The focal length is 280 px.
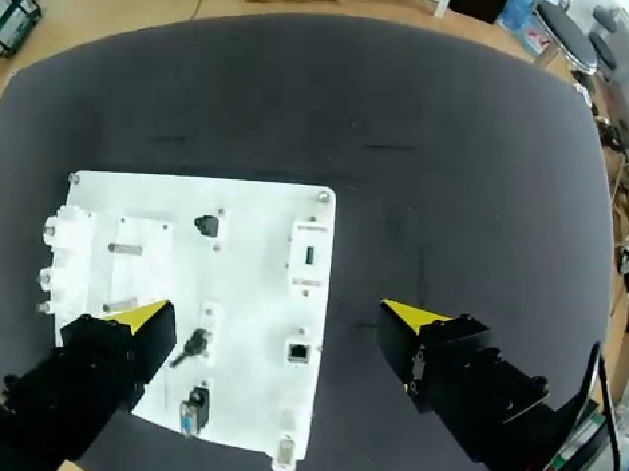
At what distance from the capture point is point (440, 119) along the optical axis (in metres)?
0.253

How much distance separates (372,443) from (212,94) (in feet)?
1.285

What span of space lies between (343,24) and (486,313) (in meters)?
0.352

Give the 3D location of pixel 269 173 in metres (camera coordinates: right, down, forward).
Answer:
(-0.040, -0.055, 0.245)

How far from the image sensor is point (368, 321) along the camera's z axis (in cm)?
23.3

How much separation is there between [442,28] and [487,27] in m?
0.343

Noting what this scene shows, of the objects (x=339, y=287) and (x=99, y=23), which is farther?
(x=99, y=23)

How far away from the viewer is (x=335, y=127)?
0.251 m

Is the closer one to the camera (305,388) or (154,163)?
(305,388)

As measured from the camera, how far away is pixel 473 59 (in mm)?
264

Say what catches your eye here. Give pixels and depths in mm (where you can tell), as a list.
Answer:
- board (257, 209): 234 mm
- USB connector (206, 224)

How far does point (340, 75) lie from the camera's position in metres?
0.257

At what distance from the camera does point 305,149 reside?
0.814 feet

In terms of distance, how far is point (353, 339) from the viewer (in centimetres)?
23.2

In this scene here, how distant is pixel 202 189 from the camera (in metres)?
0.235

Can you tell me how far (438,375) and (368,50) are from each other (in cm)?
31.2

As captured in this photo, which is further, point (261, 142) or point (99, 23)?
point (99, 23)

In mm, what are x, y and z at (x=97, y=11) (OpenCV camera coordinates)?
(-1454, -1497, 1013)
